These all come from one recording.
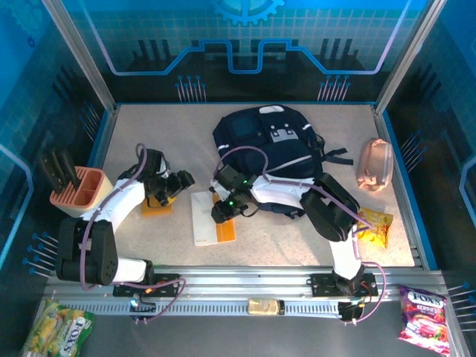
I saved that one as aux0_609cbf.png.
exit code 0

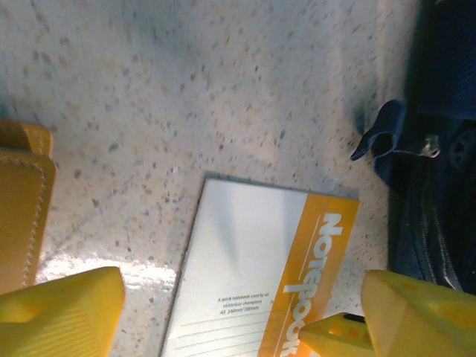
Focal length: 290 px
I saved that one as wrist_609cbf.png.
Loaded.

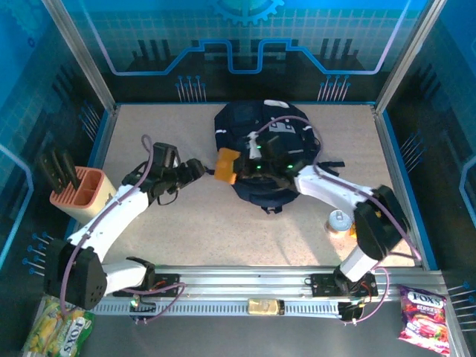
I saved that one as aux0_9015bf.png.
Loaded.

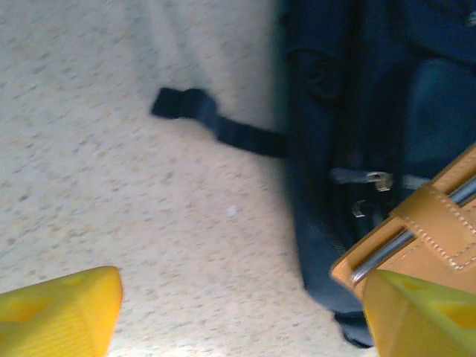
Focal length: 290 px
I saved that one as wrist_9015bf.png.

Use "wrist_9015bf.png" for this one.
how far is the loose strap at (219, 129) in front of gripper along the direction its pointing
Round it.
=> 7 inches
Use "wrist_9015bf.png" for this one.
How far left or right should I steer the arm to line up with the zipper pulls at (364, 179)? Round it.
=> right by 4 inches
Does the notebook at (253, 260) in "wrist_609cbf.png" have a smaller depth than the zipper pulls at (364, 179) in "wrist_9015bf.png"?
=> yep
